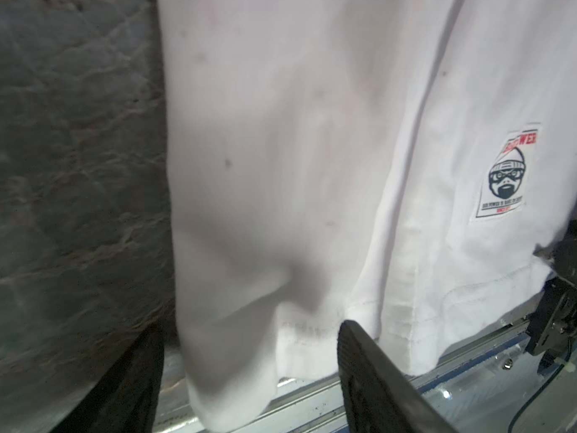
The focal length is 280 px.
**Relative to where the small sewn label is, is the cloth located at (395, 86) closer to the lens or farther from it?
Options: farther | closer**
closer

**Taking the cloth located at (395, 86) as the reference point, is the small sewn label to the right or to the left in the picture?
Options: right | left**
right

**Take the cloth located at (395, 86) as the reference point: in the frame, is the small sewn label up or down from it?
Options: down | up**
down

